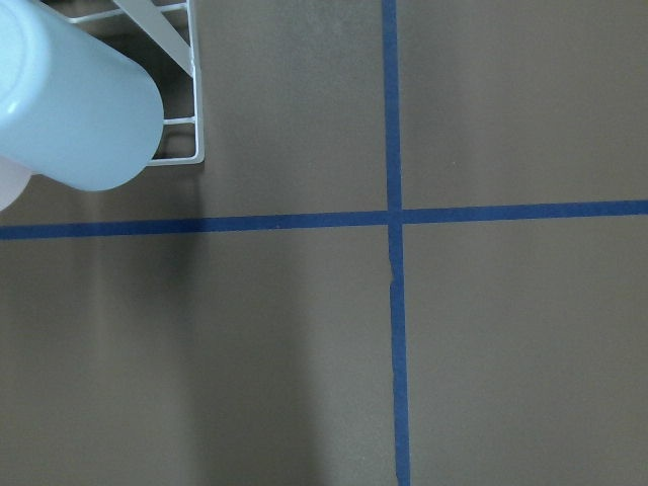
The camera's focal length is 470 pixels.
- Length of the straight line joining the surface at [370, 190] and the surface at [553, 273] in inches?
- Roughly 5.4 inches.
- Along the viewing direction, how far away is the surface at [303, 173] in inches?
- Roughly 12.9 inches.
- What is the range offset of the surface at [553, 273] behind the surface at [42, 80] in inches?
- Roughly 5.9 inches.
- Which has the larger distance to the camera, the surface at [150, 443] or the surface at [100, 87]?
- The surface at [150, 443].
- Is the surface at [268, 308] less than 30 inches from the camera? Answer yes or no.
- Yes.
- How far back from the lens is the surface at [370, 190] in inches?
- Roughly 12.8 inches.
